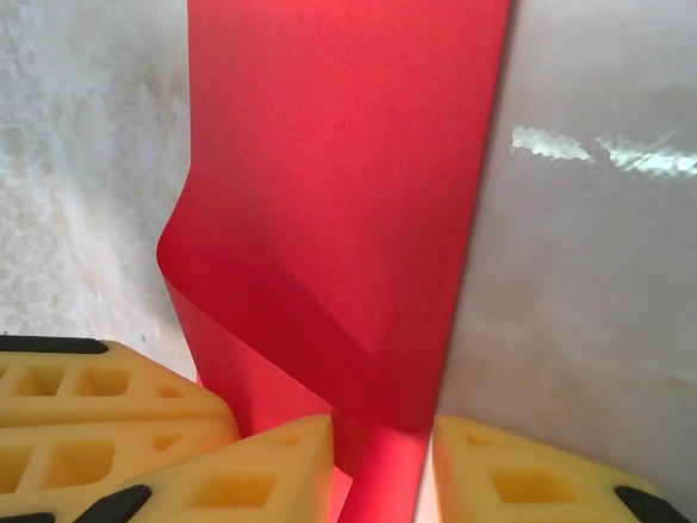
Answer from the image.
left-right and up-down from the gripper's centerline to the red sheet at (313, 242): left by 1.6 cm, then up by 3.0 cm
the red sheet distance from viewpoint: 10.6 cm
